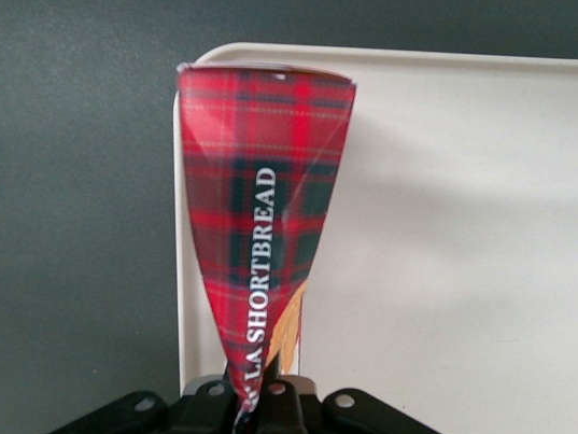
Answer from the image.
Which of the red cookie box seen at (261, 236) or the tray seen at (475, 226) is the shorter distance from the camera?
[A] the red cookie box
[B] the tray
[A]

Depth-wise, the surface at (525, 222) or the surface at (241, 236): which comes first?
[A] the surface at (525, 222)
[B] the surface at (241, 236)
[B]

Measure the tray seen at (475, 226) to the red cookie box seen at (261, 236), straight line.
[A] 28.3 centimetres
[B] 6.0 centimetres
[C] 10.1 centimetres
[D] 16.9 centimetres
[D]

What's the distance from my viewpoint to the surface at (201, 128)?
[A] 16.0 centimetres
[B] 9.3 centimetres
[B]

Depth reading at the surface at (402, 134)?
[A] 45.2 centimetres
[B] 10.1 centimetres
[C] 21.4 centimetres
[C]

